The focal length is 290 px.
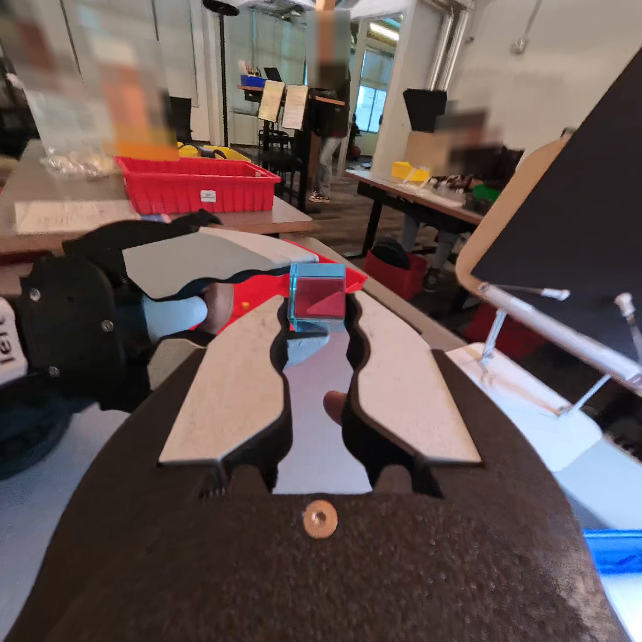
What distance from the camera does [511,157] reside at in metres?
2.130

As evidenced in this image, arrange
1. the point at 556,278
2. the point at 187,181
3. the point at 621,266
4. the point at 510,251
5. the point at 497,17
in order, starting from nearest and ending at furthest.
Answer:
the point at 621,266, the point at 556,278, the point at 510,251, the point at 187,181, the point at 497,17

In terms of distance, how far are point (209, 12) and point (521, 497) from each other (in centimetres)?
734.0

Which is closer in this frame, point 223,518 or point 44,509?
point 223,518

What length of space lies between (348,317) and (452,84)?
18.924ft

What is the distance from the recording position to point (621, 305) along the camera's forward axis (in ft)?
1.063

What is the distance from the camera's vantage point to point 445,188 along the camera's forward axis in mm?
2138

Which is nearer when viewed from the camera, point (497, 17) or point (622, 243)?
point (622, 243)

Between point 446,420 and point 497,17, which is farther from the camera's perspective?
point 497,17

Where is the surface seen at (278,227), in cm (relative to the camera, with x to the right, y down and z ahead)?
(-12.5, -28.2, 86.2)

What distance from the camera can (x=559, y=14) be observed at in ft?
10.451

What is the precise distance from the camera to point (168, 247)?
13.3 centimetres

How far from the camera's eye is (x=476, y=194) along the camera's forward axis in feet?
5.395

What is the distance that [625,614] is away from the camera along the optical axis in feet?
0.695

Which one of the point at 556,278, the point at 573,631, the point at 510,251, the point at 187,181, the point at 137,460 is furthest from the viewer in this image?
the point at 187,181

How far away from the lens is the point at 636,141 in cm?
33.7

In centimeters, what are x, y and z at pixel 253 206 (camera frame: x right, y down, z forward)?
(-21.2, -36.0, 90.0)

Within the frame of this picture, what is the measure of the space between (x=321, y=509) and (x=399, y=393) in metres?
0.036

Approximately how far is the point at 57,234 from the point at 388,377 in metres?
0.781

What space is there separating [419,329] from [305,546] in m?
0.596

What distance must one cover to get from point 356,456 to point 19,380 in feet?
0.558

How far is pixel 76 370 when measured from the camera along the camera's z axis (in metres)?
0.147

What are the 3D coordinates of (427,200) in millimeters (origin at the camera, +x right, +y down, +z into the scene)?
(640, -724, 1716)
